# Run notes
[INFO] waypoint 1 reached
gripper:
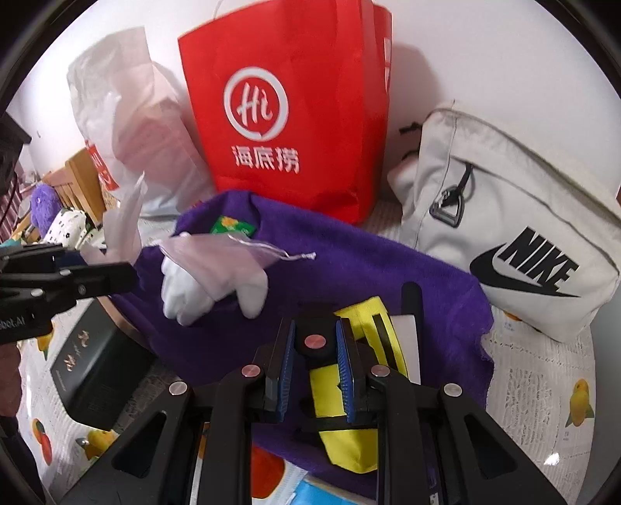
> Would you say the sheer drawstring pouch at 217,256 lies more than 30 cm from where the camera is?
no
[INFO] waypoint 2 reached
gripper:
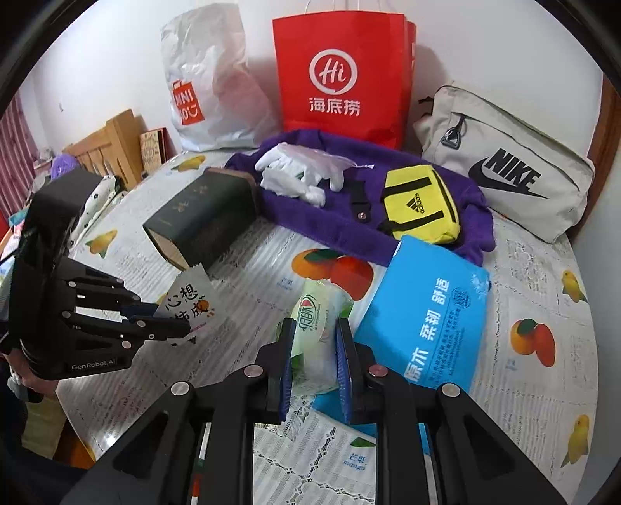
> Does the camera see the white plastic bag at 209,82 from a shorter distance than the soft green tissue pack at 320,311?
no
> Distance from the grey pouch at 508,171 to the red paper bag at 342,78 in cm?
29.8
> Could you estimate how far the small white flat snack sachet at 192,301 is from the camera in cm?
17.8
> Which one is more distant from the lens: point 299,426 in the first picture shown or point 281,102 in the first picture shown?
point 281,102 in the first picture shown
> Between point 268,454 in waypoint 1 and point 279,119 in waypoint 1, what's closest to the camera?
point 268,454 in waypoint 1
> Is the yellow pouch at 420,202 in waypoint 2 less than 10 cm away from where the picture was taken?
no
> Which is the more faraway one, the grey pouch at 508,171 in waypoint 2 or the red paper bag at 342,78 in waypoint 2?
red paper bag
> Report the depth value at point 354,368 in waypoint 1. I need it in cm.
7.9
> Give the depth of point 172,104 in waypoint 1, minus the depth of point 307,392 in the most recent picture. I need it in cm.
16.9
